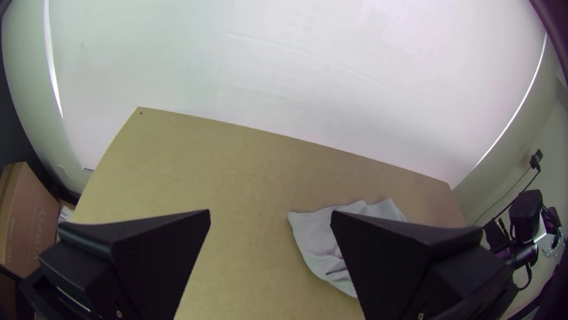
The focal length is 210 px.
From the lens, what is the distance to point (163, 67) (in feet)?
1.262

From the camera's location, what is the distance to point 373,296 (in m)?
0.060

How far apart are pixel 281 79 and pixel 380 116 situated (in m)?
0.288

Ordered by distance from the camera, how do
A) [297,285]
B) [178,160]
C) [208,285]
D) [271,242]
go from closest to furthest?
[208,285] < [297,285] < [271,242] < [178,160]

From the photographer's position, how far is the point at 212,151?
1.383 ft

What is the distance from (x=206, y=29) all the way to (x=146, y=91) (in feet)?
0.726

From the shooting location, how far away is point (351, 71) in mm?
404

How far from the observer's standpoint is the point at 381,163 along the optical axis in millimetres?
583

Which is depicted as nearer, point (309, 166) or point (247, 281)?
point (247, 281)

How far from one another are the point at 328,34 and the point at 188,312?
54.2cm

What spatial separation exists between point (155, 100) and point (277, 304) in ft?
1.688

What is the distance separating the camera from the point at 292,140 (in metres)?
0.520

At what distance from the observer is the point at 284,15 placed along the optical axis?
318 millimetres

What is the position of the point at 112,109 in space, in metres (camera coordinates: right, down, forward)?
(-0.459, -0.154, 0.444)

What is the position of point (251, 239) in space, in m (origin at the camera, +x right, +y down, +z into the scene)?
(-0.032, 0.128, 0.322)

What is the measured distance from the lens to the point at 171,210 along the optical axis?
0.311 m

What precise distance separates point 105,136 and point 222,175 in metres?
0.487

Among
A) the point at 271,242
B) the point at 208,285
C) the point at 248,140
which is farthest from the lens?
the point at 248,140

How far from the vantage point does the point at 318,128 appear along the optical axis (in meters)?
0.523

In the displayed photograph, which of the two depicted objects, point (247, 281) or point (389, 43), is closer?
point (247, 281)

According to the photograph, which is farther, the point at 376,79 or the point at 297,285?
the point at 376,79

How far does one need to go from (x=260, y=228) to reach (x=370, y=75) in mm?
408

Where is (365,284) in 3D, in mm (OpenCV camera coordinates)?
(39, 50, 67)
